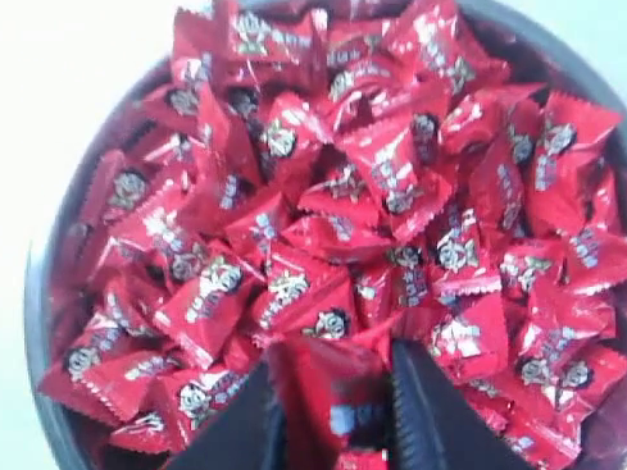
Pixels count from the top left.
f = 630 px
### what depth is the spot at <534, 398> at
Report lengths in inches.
9.0 in.

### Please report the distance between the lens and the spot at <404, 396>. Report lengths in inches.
3.8 in.

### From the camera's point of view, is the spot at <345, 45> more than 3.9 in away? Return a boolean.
True

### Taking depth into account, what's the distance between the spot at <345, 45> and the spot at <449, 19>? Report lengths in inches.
1.6 in.

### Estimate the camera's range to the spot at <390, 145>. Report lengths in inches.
8.7 in.

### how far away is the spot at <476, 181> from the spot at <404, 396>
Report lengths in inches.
5.4 in.

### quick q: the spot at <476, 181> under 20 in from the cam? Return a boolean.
True

